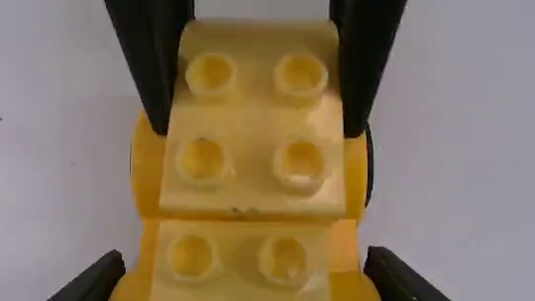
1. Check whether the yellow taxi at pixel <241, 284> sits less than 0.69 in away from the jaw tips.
No.
